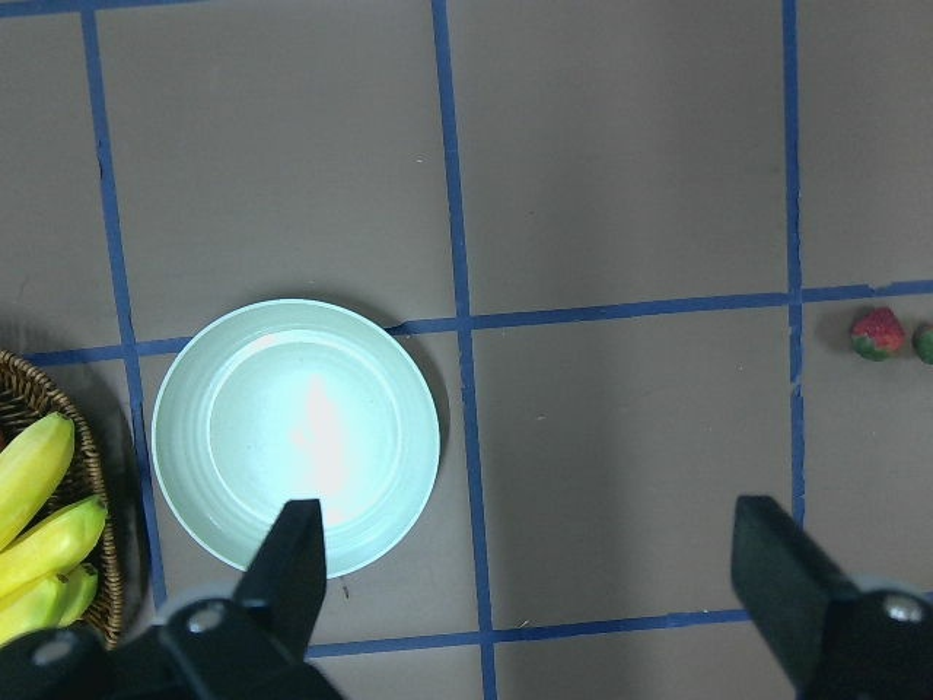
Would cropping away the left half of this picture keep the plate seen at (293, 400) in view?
No
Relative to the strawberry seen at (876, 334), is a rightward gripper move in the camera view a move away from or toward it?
Toward
